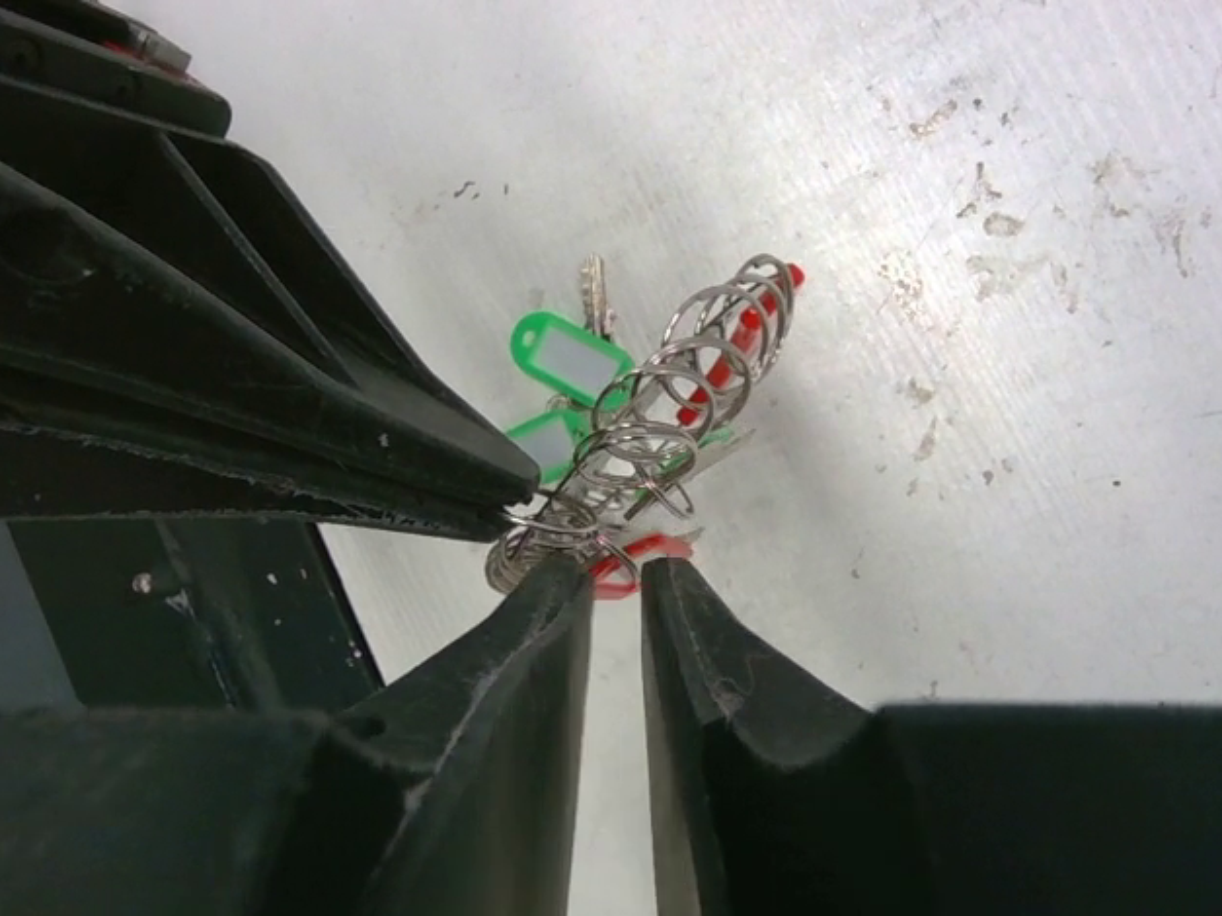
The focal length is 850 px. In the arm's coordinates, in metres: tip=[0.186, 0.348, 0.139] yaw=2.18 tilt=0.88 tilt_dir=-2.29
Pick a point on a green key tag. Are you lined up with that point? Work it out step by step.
Green key tag: pixel (552, 433)
Where the gripper would land if lowered vertically: (730, 511)
Offset right in the image ≈ -0.061 m
Offset up in the image ≈ 0.026 m
Image right, in the arm's axes = (cos(yaw), sin(yaw)) = (cos(2.18), sin(2.18)) = (-0.572, 0.820)
Image up, in the arm's axes = (-sin(yaw), cos(yaw)) = (-0.820, -0.572)
Move = offset right × image right + offset up × image up = -0.061 × (-0.572, 0.820) + 0.026 × (-0.820, -0.572) = (0.014, -0.065) m
New position = tip + move = (0.186, 0.348) + (0.014, -0.065) = (0.200, 0.283) m
Length of the move = √(0.014² + (-0.065)²) = 0.066 m
Lined up (within 0.02 m)? 0.066 ≥ 0.02, so no
